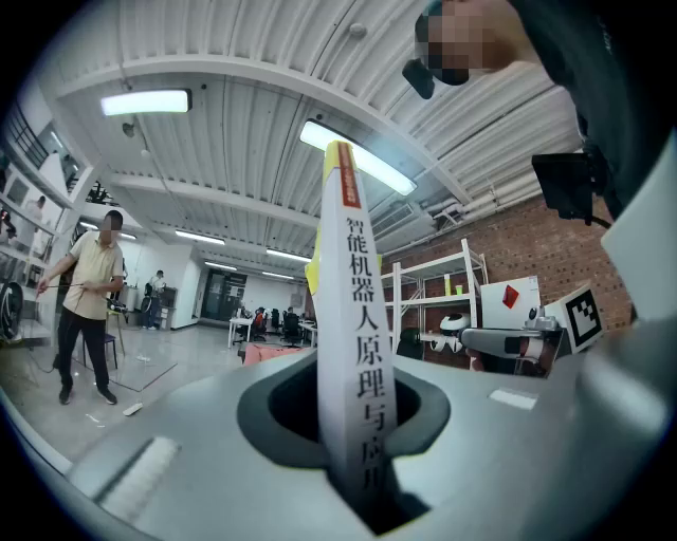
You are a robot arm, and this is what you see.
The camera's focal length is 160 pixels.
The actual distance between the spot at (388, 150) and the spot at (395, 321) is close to 7 feet.
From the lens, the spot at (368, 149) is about 4 feet away.
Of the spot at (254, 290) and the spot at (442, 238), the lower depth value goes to the spot at (442, 238).
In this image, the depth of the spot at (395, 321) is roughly 7 feet.
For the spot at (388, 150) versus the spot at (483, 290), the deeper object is the spot at (388, 150).
